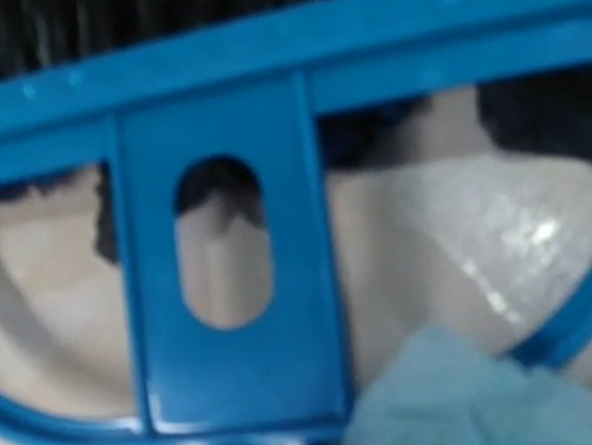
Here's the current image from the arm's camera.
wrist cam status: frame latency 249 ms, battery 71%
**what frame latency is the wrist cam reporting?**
The wrist cam is reporting a frame latency of 249 ms.

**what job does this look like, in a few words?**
Possibly sweeping or cleaning up

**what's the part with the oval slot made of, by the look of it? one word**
Plastic

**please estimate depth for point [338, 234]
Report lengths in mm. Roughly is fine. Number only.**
117

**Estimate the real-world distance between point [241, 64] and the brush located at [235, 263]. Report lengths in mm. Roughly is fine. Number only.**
32

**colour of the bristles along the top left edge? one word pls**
Black

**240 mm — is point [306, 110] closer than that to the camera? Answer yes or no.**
Yes.

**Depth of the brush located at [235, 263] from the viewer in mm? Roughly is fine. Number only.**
119

